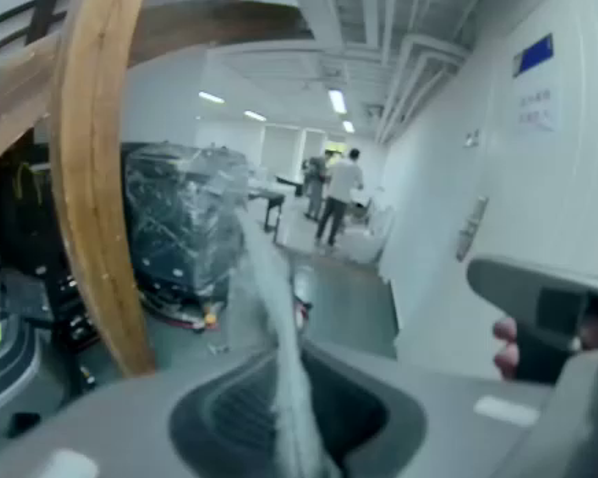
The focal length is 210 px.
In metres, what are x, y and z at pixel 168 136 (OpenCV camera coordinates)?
(-1.369, -1.100, 1.823)

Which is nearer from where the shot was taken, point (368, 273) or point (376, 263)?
point (368, 273)

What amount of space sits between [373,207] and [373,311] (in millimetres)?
2433

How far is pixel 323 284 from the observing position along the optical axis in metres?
2.042

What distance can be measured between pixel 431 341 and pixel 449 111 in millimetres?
1841

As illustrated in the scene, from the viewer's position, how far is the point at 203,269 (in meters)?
1.064

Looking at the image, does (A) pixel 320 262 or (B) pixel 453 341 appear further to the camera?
(A) pixel 320 262

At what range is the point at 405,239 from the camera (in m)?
2.054

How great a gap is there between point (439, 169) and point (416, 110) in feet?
7.252

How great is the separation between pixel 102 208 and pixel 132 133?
1676 millimetres

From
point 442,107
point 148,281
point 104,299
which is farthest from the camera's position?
point 442,107

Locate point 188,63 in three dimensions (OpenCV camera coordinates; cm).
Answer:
(-116.7, -192.2, 167.2)

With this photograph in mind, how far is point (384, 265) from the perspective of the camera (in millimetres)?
2612

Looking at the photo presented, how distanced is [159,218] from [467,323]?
1.458 meters

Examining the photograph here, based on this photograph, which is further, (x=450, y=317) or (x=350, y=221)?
(x=350, y=221)

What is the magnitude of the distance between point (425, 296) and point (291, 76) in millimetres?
3624

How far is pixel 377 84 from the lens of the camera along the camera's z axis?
2751 mm

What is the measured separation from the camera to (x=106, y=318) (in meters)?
0.443

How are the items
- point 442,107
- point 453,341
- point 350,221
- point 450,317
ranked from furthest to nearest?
1. point 350,221
2. point 442,107
3. point 450,317
4. point 453,341

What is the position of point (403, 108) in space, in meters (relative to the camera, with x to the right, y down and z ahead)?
(1.712, -2.105, 2.858)

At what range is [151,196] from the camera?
86.1cm

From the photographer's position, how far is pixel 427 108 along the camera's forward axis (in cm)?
221.6

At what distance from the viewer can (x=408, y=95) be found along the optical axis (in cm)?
220.5
